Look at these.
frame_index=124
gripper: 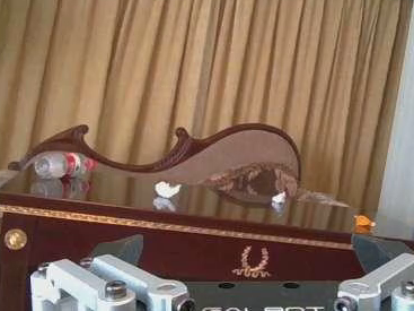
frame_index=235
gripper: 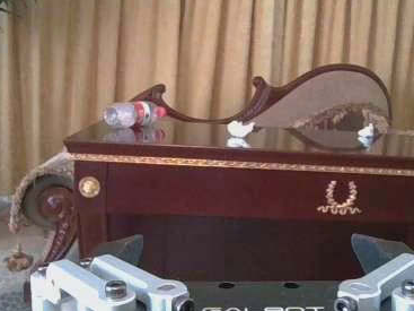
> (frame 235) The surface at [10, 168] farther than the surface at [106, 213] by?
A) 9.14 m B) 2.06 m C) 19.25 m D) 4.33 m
B) 2.06 m
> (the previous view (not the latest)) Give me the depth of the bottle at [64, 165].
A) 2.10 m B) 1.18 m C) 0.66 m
B) 1.18 m
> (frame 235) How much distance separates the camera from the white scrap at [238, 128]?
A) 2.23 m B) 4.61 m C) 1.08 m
C) 1.08 m
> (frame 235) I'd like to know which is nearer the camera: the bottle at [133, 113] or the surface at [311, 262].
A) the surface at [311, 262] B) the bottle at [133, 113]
B) the bottle at [133, 113]
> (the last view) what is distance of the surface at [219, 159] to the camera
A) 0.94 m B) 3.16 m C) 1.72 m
A) 0.94 m
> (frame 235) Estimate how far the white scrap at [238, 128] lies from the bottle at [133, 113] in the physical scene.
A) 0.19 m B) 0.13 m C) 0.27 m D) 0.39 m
C) 0.27 m
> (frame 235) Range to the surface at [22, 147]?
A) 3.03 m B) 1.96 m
A) 3.03 m
